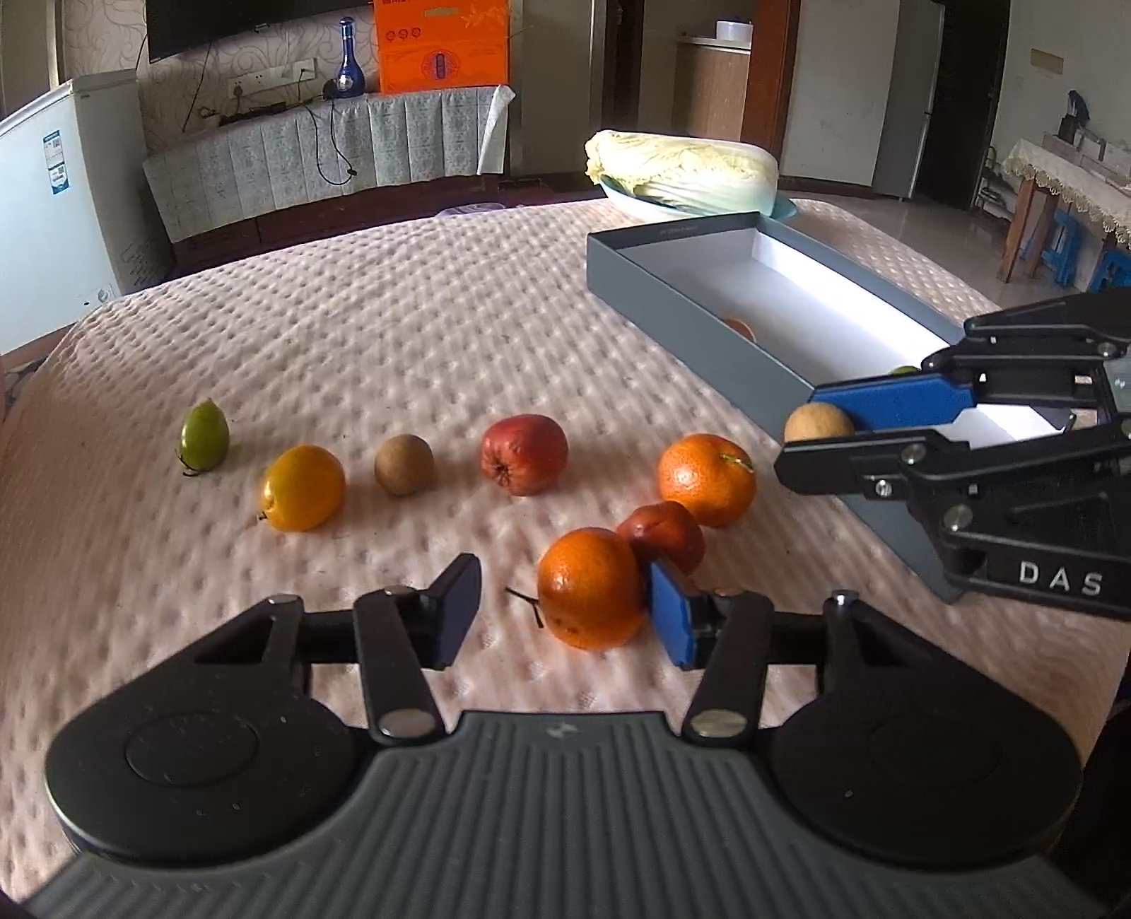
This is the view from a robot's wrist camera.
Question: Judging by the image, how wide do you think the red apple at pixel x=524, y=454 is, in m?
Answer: 0.035 m or so.

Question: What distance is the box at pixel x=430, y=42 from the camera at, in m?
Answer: 1.224 m or so.

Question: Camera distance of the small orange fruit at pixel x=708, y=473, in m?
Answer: Maybe 0.195 m.

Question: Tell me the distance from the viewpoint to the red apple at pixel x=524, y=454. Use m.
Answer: Close to 0.204 m.

